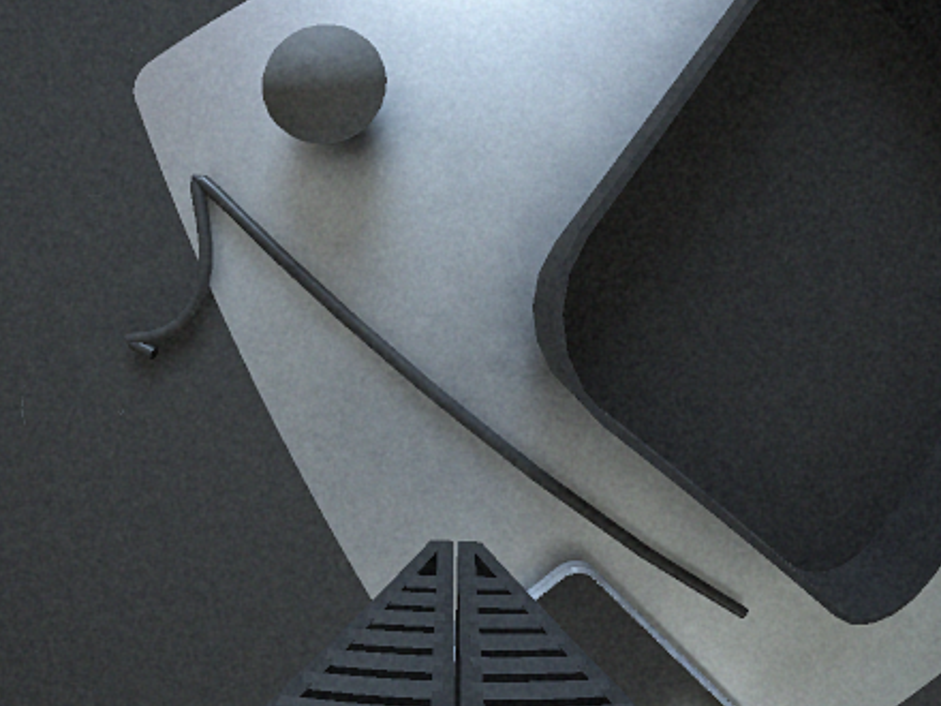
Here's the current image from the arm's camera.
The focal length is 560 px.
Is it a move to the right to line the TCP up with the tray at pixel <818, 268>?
Yes

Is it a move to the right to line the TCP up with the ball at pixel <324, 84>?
No

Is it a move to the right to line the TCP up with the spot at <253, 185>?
No

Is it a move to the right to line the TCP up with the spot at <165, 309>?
No

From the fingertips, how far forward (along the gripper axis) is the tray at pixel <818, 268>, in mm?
To be level with the tray at pixel <818, 268>, the gripper must still advance 89 mm.

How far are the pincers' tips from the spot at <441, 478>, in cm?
The Euclidean distance from the gripper fingertips to the spot at <441, 478> is 7.9 cm.

